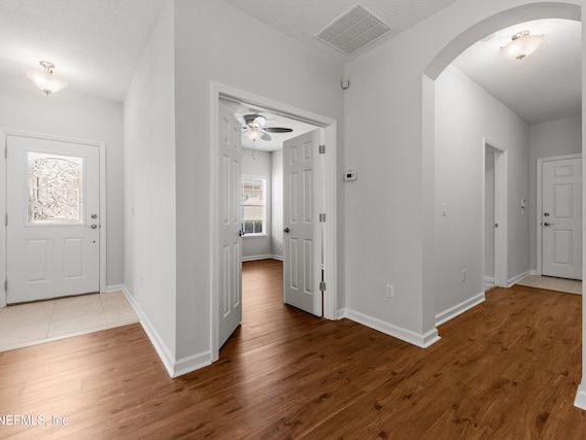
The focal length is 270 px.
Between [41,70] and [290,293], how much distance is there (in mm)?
4058

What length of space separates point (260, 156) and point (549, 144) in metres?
6.07

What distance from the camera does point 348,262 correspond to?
3.08 metres

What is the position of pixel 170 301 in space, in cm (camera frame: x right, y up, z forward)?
(-93, -61, 202)

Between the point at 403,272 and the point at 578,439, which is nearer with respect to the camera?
the point at 578,439

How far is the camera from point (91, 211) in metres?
3.94

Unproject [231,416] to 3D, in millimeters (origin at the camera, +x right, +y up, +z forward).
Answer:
(-355, -1124, 1536)

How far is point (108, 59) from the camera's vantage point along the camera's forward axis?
2975 millimetres

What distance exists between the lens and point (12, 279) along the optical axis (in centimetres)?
340

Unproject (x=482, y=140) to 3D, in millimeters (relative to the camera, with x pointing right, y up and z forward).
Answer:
(2587, 1085, 3780)

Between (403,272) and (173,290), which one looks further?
(403,272)

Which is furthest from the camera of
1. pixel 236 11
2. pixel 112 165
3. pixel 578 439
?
pixel 112 165

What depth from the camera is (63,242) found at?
374 centimetres

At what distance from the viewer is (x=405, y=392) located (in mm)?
1792

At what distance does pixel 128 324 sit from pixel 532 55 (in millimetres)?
5313

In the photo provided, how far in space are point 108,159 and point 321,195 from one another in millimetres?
3356

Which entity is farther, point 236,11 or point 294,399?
point 236,11

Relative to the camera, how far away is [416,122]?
2470 mm

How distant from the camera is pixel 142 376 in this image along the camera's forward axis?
1.91 meters

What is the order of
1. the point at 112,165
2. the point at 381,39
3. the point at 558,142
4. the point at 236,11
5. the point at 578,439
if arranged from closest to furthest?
the point at 578,439
the point at 236,11
the point at 381,39
the point at 112,165
the point at 558,142

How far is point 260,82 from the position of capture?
240cm

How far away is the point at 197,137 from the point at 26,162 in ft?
10.3

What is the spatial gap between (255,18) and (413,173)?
196cm
